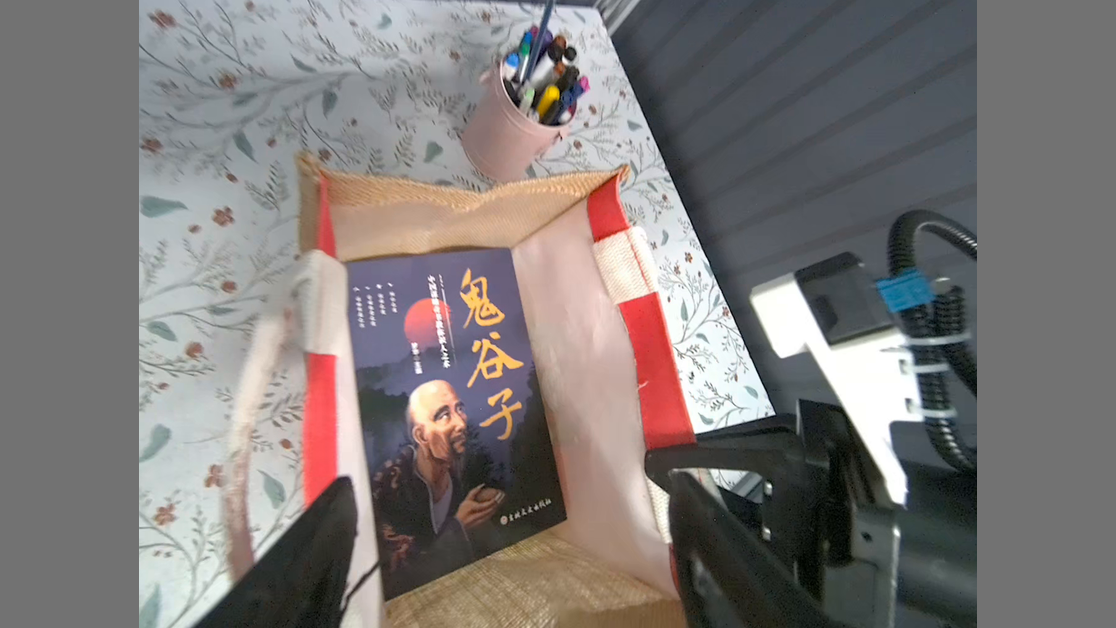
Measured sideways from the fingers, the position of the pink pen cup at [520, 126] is 1.2 cm to the right.
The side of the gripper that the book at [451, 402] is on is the left.
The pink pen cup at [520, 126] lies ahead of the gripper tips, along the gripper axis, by 37.3 cm.
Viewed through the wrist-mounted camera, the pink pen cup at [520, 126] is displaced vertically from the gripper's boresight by 0.9 cm up.
